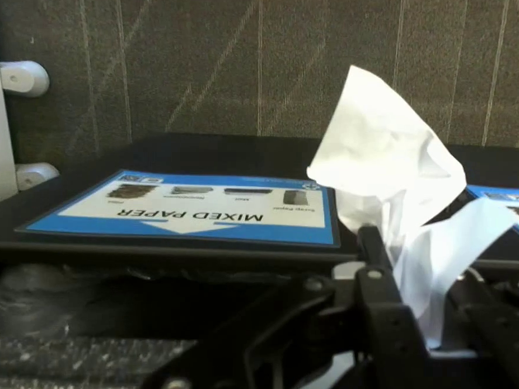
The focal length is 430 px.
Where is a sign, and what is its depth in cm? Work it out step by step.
Location: (156, 205)
Edges: (74, 201), (330, 212)
Apparent size = √((330 − 74)² + (212 − 201)²) = 256 px
Actual size ≈ 27.9 cm
Depth = focal length × actual size ÷ apparent size = 430 × 27.9 ÷ 256 = 46.9 cm
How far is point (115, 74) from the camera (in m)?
0.970
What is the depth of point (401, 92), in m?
0.979
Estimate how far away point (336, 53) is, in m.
0.951
